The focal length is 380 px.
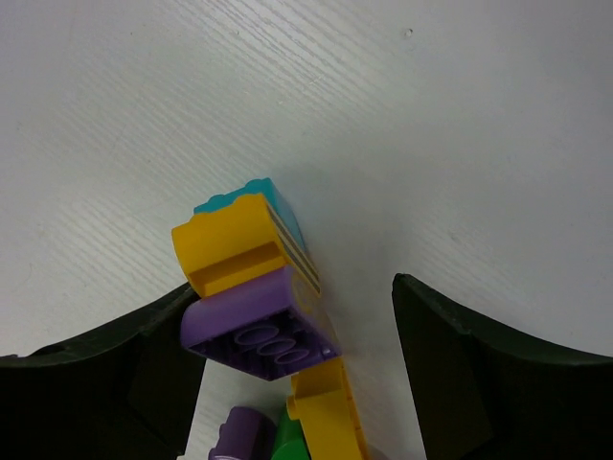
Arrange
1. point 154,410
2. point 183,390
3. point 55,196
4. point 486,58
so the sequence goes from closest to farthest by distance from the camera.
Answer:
1. point 154,410
2. point 183,390
3. point 486,58
4. point 55,196

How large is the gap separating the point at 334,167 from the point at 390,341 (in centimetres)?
8.1

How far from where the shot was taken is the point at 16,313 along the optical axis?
0.589 feet

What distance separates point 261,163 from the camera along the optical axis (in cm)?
16.0

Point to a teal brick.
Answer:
(263, 192)

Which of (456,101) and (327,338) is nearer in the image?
(327,338)

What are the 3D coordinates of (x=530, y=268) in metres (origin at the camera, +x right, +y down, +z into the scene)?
(0.097, 0.017, 0.159)

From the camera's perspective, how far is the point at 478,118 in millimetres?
151

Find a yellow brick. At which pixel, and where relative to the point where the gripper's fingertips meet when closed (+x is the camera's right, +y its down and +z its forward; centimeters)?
(230, 244), offset (-2.1, -1.6, -3.8)

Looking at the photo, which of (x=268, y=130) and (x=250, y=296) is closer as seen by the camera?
(x=250, y=296)

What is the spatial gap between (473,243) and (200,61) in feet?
0.45

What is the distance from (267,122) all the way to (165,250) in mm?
73

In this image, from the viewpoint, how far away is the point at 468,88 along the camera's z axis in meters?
0.15

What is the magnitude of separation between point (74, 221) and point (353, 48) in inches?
5.66

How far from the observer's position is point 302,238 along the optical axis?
16.4 cm

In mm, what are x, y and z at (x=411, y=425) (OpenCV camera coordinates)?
(50, 92, 174)

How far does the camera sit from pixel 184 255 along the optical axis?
0.11 meters

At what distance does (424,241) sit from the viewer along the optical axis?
160mm

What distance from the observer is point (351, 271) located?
0.17 meters
